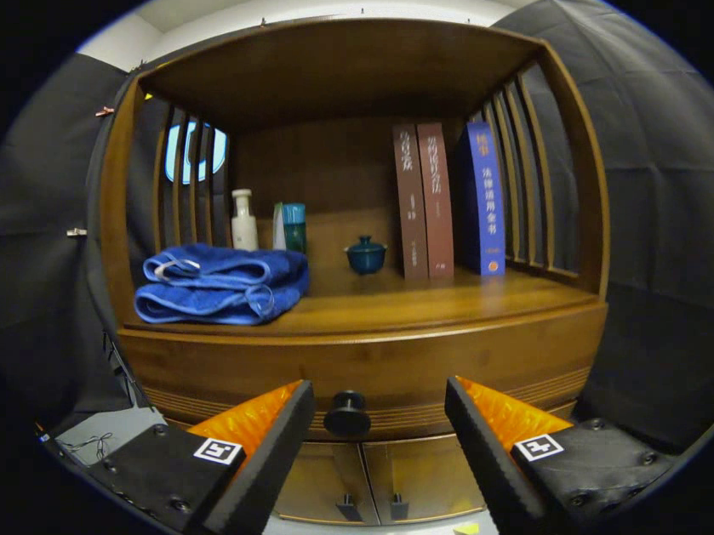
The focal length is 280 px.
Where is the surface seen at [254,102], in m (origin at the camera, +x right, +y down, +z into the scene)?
(-0.188, -0.333, 0.386)

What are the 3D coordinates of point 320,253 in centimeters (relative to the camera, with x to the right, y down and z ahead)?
(-7.5, -3.2, 56.3)

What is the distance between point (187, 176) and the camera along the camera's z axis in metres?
0.391

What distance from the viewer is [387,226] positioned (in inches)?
21.56

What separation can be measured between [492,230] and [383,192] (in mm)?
250

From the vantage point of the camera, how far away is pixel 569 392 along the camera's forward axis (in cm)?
21.0

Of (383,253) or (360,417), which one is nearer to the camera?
(360,417)

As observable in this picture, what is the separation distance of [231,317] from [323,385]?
4.40 inches

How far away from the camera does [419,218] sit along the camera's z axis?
1.272ft

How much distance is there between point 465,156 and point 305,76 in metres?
0.292

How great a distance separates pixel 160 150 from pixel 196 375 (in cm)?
34.5

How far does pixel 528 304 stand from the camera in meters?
0.230

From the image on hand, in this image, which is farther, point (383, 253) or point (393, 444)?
point (383, 253)

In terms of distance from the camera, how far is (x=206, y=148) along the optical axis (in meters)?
0.426

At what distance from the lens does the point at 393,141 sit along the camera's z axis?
376 millimetres

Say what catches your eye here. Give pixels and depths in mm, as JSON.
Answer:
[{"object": "bench", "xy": [425, 304], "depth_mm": 275}, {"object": "drawer knob", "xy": [347, 412], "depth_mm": 176}, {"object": "wooden cabinet", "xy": [374, 363], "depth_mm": 215}]

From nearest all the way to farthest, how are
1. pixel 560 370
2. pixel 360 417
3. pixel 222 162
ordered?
pixel 360 417
pixel 560 370
pixel 222 162

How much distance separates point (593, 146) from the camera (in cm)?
18.2
